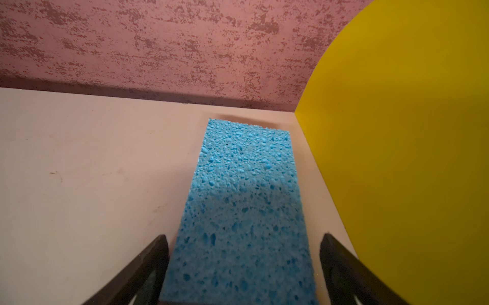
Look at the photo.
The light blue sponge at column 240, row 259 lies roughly 0.5 inches from the fingertips.
